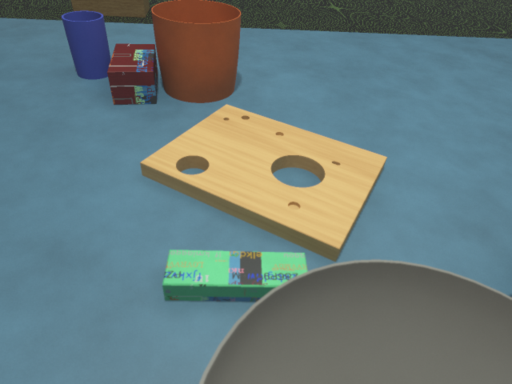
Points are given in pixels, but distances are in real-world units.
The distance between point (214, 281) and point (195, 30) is 27.2 cm.
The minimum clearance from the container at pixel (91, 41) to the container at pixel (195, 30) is 6.9 cm.
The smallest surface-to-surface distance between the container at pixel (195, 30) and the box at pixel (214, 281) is 23.9 cm.
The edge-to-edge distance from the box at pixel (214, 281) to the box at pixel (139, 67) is 23.9 cm.
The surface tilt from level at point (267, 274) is 0 deg.
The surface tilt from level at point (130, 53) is 0 deg.
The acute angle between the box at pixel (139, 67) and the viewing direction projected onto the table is 14 deg.
